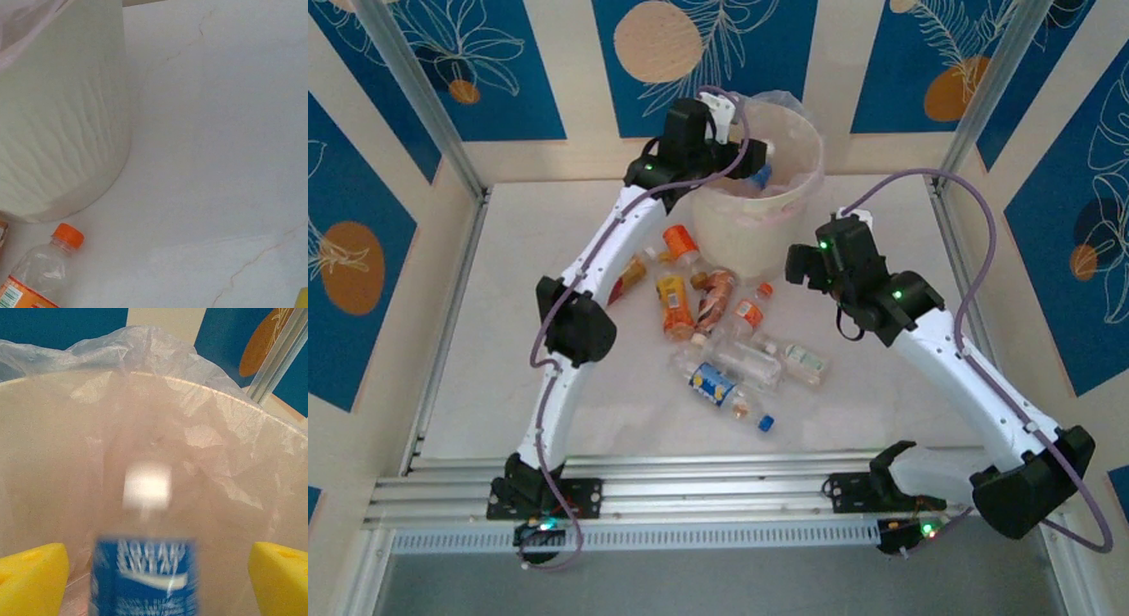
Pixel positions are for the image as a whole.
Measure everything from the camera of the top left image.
[request] lateral delta fingertips to the orange cap located at (68,236)
Use centimeters. Tell me briefly.
[reply] Roughly 6 centimeters to the left.
[request] How much more forward travel do the fingers need to be level with the orange cap located at (68,236)? Use centimeters. Tell me briefly.
[reply] 21 centimeters ahead.
